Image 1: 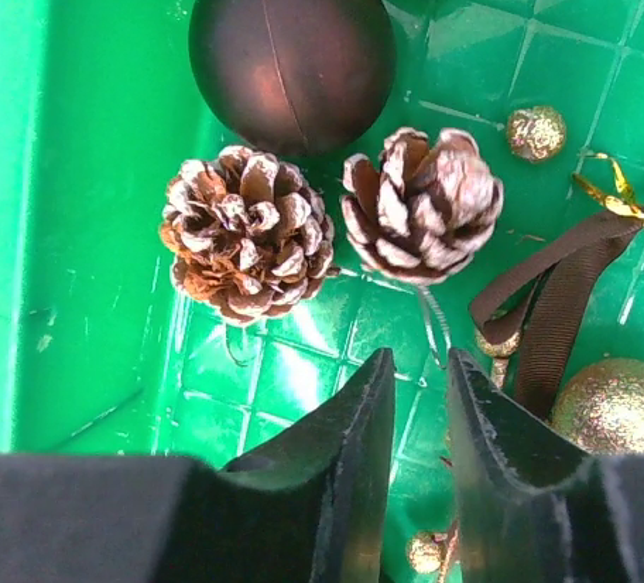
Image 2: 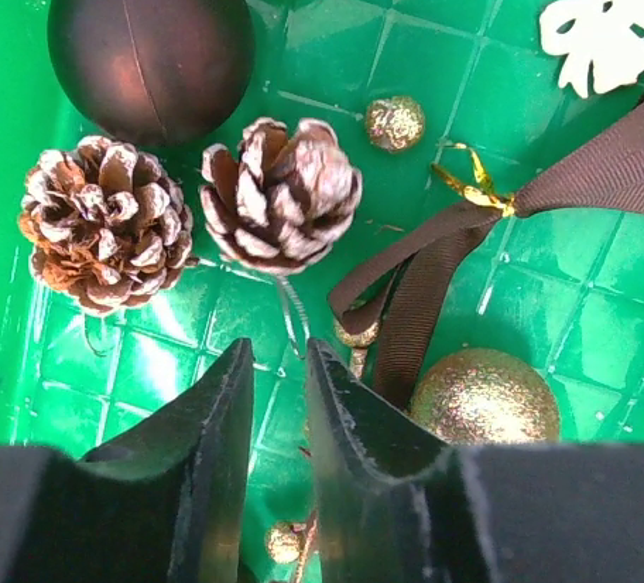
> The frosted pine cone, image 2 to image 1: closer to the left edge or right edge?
right edge
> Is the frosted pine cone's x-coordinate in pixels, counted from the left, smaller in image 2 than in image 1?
yes
